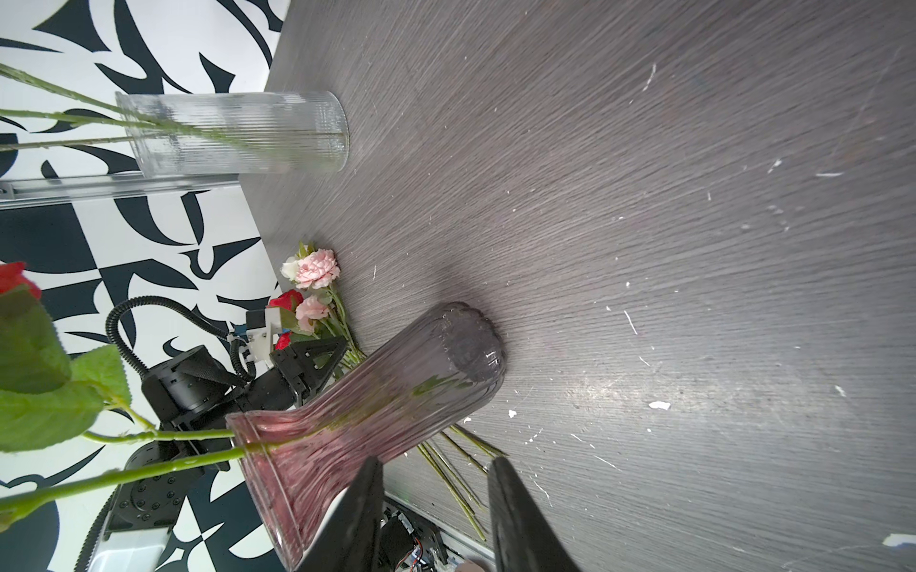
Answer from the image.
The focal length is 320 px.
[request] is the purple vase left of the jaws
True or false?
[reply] True
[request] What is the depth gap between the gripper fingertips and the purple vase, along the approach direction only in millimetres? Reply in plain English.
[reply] 93 mm in the pointing direction.
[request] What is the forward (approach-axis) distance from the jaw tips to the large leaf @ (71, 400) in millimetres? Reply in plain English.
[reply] 60 mm from the fingertips.
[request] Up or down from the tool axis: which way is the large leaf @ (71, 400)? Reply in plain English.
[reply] Move down.
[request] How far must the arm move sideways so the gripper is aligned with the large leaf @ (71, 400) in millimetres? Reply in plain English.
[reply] Something like 182 mm to the left.
